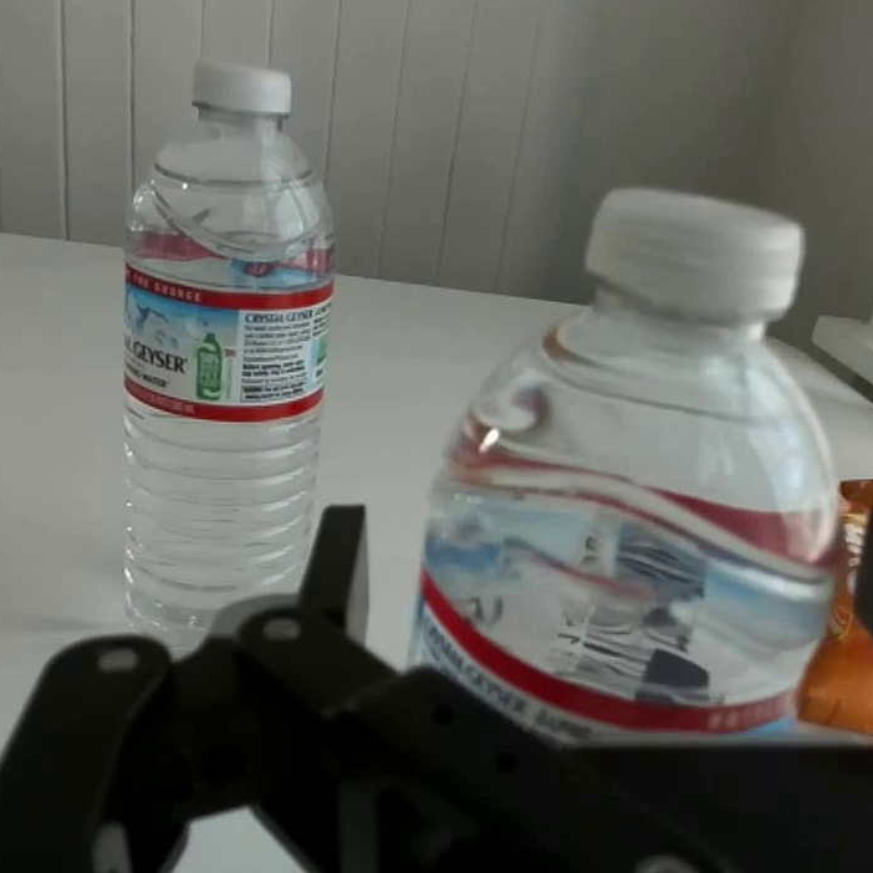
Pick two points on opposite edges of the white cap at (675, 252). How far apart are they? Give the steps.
Real size ≈ 2.8 cm
Endpoints: (591, 233), (798, 280)
Size in the image = √((798 - 591)² + (280 - 233)²) = 212 px
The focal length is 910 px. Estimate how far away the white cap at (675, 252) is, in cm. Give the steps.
Distance = focal length × real size / size in the image = 910 × 2.8 / 212 = 12.0 cm
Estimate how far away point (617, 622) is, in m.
0.12
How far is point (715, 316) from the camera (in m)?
0.12
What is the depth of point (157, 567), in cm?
29.7
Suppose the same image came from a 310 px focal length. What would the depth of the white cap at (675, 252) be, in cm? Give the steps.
Distance = focal length × real size / size in the image = 310 × 2.8 / 212 = 4.1 cm
